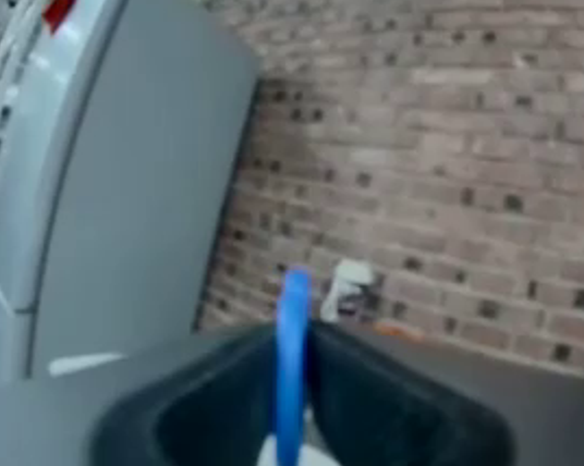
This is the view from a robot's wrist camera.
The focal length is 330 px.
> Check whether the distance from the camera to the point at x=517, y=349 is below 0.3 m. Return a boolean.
False
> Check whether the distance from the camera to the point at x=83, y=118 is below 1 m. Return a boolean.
True
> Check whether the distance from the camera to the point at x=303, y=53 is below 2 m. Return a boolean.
True
